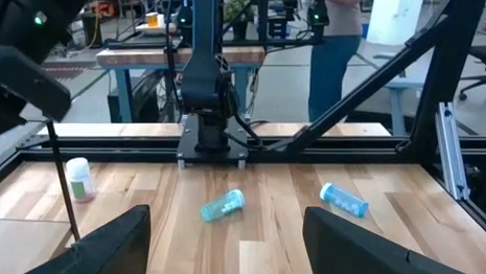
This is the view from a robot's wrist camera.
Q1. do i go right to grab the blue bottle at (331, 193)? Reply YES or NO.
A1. YES

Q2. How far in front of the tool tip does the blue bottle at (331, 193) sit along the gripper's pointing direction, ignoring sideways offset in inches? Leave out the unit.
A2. 13.7

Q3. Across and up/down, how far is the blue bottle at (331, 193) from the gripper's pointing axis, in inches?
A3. 6.9 right; 6.0 down

